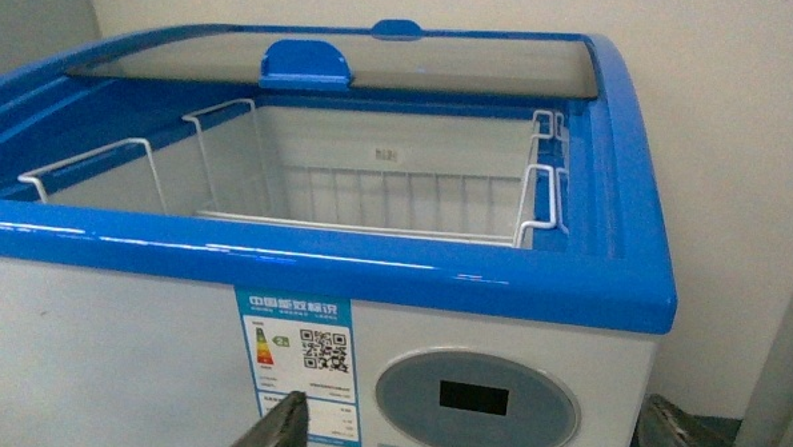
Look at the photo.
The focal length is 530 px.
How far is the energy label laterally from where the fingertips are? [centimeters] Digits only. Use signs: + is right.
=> -8.1
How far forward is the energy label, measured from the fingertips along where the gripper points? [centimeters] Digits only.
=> 17.1
